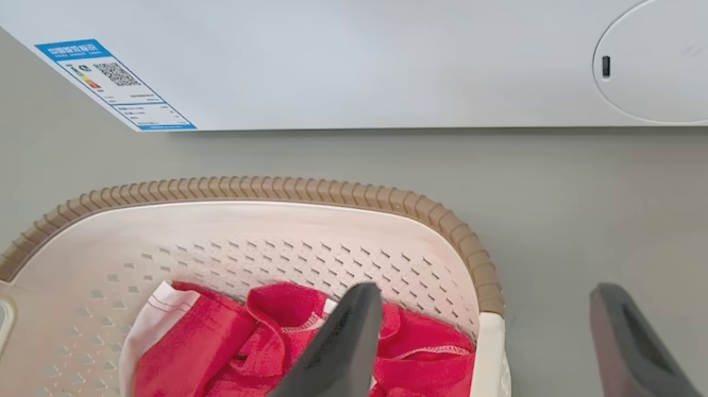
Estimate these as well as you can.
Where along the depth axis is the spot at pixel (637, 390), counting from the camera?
Maybe 7.2 cm.
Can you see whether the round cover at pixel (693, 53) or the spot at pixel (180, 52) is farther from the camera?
The spot at pixel (180, 52) lies farther out.
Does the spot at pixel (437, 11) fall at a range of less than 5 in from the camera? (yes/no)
no
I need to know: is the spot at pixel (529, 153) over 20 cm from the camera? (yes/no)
yes
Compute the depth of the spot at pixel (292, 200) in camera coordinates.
Depth: 29.0 cm.
